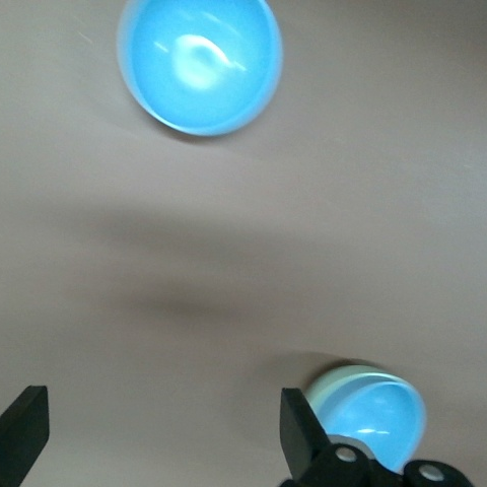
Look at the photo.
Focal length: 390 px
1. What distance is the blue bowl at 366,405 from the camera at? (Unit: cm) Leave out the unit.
46
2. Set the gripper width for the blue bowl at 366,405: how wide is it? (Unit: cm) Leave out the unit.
14
